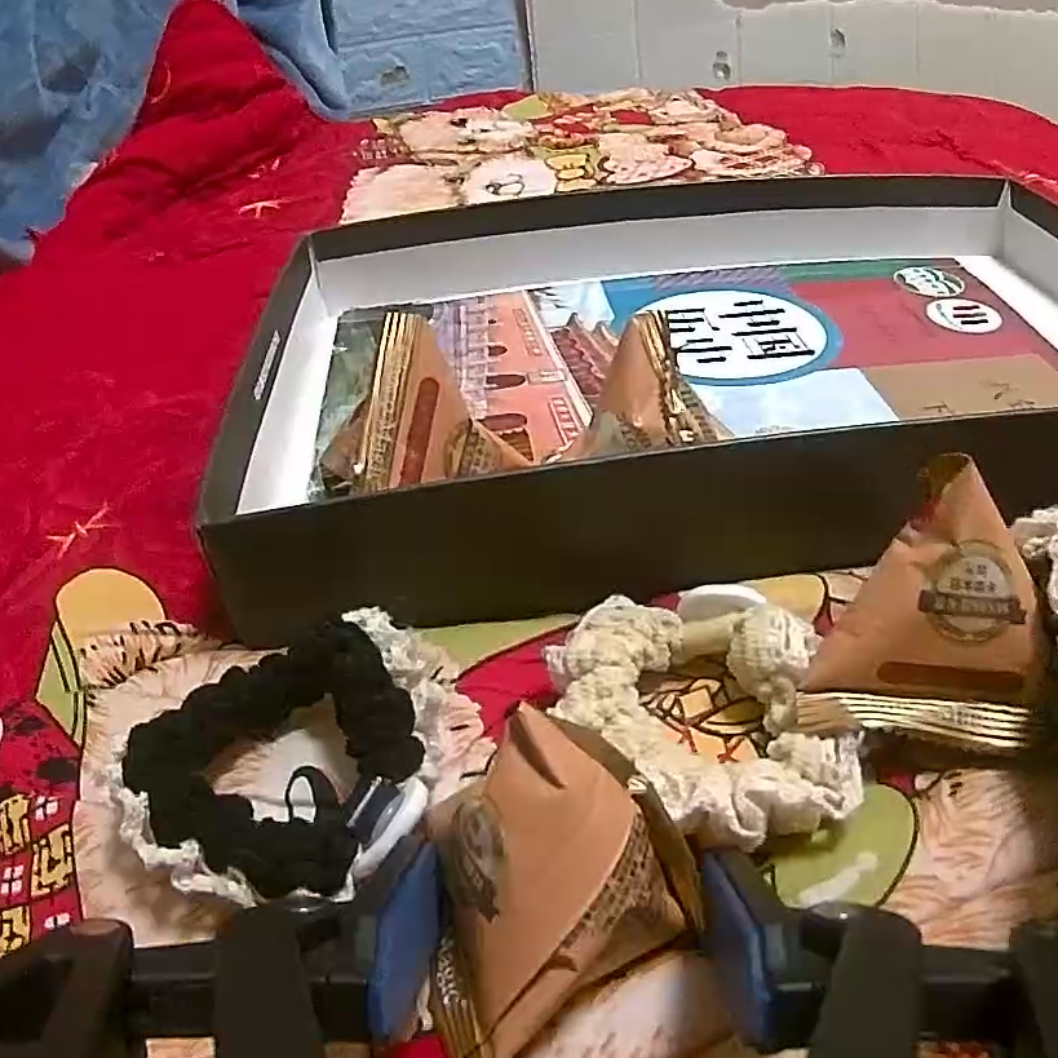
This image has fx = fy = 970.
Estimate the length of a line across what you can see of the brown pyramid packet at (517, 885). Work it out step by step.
True span ≈ 3.5 cm
Edges: (452, 798), (592, 984)
Span in the image = √((592 - 452)² + (984 - 798)²) = 233 px
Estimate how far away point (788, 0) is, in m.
0.929
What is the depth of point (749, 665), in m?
0.191
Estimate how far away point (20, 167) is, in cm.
55.4
